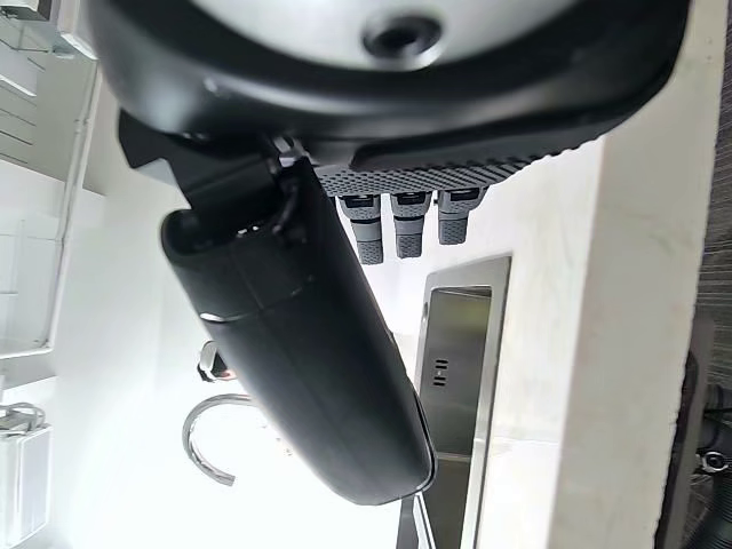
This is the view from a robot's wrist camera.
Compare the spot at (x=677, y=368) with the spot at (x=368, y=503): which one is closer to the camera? the spot at (x=368, y=503)
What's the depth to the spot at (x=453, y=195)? 13 cm
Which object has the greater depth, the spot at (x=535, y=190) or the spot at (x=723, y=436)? the spot at (x=723, y=436)
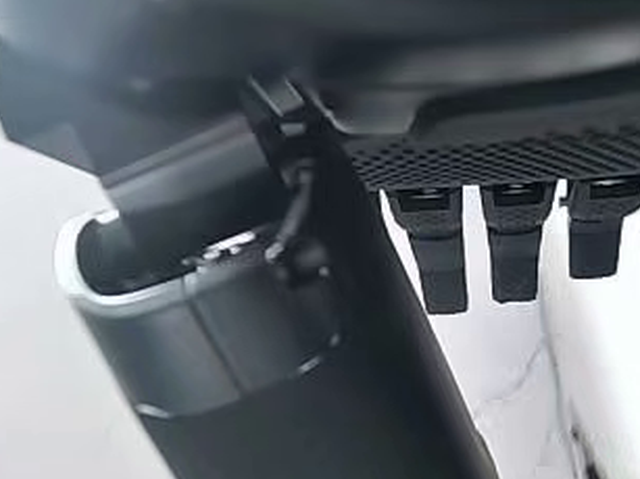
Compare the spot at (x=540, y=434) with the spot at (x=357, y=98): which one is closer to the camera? the spot at (x=357, y=98)
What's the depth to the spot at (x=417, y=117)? 6 cm
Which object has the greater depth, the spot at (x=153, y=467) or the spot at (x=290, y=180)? the spot at (x=153, y=467)
